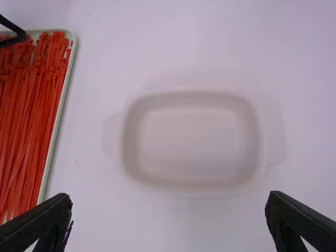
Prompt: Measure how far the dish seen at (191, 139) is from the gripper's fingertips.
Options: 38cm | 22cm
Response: 22cm

